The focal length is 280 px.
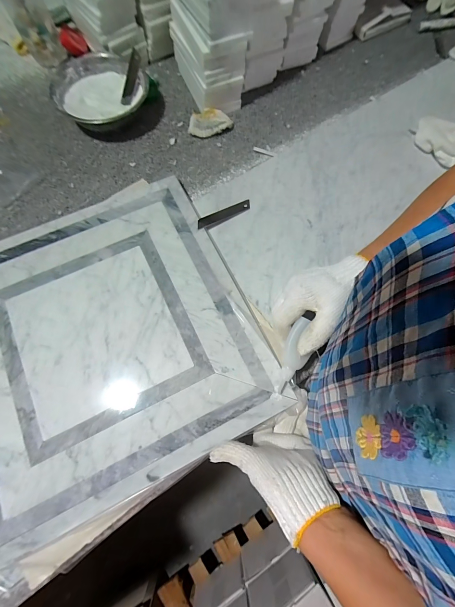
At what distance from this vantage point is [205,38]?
42.9 centimetres

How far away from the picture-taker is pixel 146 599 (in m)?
0.838

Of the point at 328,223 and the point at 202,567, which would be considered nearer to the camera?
the point at 328,223

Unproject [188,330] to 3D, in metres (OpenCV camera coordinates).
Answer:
(-0.053, 0.037, 0.378)

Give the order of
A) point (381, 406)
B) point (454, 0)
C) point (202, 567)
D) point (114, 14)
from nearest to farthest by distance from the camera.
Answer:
1. point (381, 406)
2. point (114, 14)
3. point (454, 0)
4. point (202, 567)

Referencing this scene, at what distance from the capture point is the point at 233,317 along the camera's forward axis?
386 millimetres

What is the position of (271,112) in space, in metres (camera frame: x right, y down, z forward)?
(0.086, -0.377, 0.544)

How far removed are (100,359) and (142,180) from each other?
12.09 inches

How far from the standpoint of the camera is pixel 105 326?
1.241ft

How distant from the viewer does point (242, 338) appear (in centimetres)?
37.8

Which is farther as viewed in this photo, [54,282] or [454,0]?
[454,0]

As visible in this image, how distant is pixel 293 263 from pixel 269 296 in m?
0.067

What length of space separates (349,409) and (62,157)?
0.602m

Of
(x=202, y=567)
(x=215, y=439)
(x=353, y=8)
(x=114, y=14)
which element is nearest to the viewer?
(x=215, y=439)

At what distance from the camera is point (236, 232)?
44.3 centimetres

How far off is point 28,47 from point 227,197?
535 mm

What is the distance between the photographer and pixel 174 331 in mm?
378

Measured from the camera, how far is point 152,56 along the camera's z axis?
0.583 meters

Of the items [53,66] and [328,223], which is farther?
[53,66]

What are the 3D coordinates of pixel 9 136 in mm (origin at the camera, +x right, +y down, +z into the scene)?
(-411, -315, 519)

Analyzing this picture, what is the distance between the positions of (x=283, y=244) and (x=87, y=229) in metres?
0.307

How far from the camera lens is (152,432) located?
1.111 ft

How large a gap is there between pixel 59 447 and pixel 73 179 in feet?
1.405
